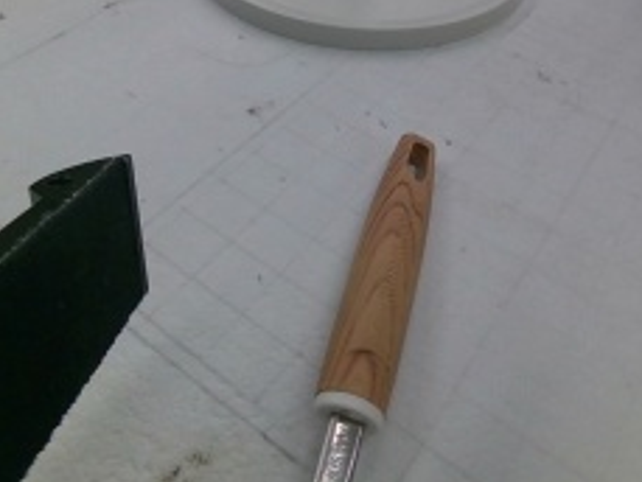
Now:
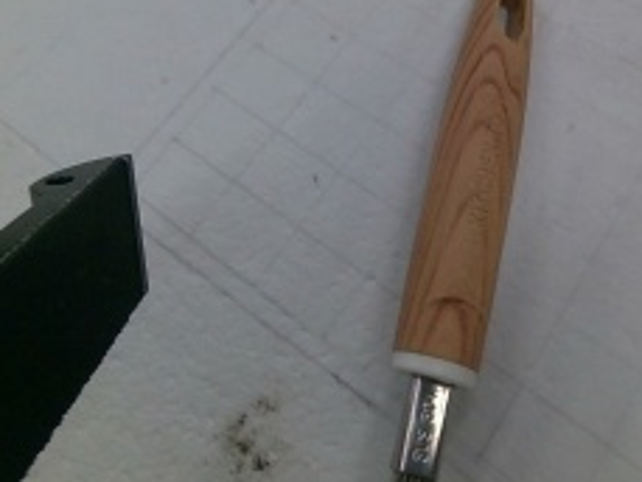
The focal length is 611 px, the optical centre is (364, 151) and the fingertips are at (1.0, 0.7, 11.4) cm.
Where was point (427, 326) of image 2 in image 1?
[344, 370]
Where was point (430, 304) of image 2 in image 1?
[347, 353]
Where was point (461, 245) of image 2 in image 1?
[373, 312]
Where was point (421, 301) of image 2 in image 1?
[340, 352]
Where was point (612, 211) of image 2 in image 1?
[495, 311]
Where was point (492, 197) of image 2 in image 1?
[398, 282]
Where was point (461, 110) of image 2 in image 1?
[377, 223]
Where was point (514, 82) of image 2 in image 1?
[418, 207]
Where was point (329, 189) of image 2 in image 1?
[269, 286]
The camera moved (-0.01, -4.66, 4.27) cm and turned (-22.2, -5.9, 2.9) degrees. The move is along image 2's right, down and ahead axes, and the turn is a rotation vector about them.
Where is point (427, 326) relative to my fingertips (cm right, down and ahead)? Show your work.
Same point in image 1: (344, 370)
Lens distortion: small
Corrected for the turn = (344, 370) rotated by (22.2, 5.9, -2.9) degrees = (412, 124)
Disparity in y = 124 - 326 = -202 px
Pixels from centre = 124 - 151 = -27 px
Depth = (focal length * move down - pixels from centre * move ahead) / disparity = (611 * (-4.66) - (-27) * 4.27) / (-202) = (-2847.26 - (-115.29)) / (-202) = -2731.97 / (-202) = 13.5 cm
Right of the camera = (x - centre x) * depth / focal length = (427 - 364) * 13.5 / 611 = 1.4 cm
Down from the camera = (y - centre y) * depth / focal length = (326 - 151) * 13.5 / 611 = 3.9 cm
From the fingertips = (right, down, depth) - fingertips = (1.4, 3.9, 13.5) - (1.0, 0.7, 11.4) = (0.4, 3.2, 2.1) cm
Is that point where the fingertips would close? no
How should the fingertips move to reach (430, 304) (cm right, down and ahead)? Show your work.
Same point in image 1: (347, 353)
Lens distortion: small
Corrected for the turn = (347, 353) rotated by (22.2, 5.9, -2.9) degrees = (414, 108)
Disparity in y = 108 - 304 = -196 px
Pixels from centre = 108 - 151 = -43 px
Depth = (focal length * move down - pixels from centre * move ahead) / disparity = (611 * (-4.66) - (-43) * 4.27) / (-196) = (-2847.26 - (-183.61)) / (-196) = -2663.65 / (-196) = 13.6 cm
Right of the camera = (x - centre x) * depth / focal length = (430 - 364) * 13.6 / 611 = 1.5 cm
Down from the camera = (y - centre y) * depth / focal length = (304 - 151) * 13.6 / 611 = 3.4 cm
From the fingertips = (right, down, depth) - fingertips = (1.5, 3.4, 13.6) - (1.0, 0.7, 11.4) = (0.5, 2.7, 2.2) cm
Is that point where the fingertips would close? no
